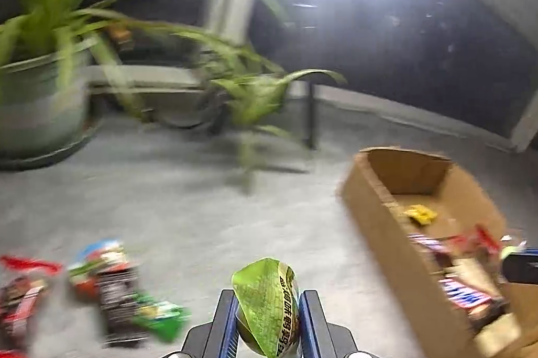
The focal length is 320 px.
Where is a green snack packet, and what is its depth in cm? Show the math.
Location: (267, 310)
Opposite edges: (238, 318), (298, 310)
Apparent size = √((298 - 238)² + (318 - 310)²) = 61 px
Real size ≈ 2.0 cm
Distance = focal length × real size / apparent size = 320 × 2.0 / 61 = 10.5 cm
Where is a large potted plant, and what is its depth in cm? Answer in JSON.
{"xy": [29, 99], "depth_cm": 21.4}
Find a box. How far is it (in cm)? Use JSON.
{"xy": [374, 204], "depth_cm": 28.2}
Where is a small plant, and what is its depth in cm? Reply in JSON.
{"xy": [255, 99], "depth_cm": 30.2}
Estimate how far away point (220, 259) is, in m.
0.255
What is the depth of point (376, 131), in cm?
51.0
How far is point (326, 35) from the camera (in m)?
0.463
